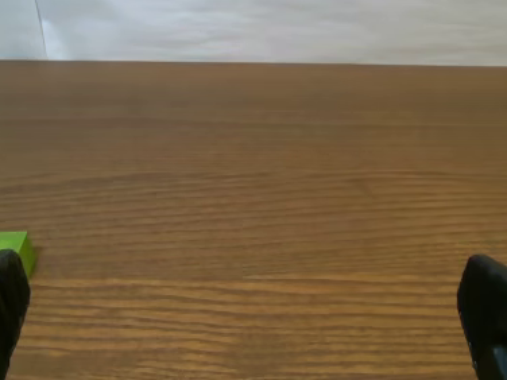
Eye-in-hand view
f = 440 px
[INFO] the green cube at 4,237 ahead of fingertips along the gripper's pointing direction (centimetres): 16
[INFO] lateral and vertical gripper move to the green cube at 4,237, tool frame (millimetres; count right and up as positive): [-168, -131]
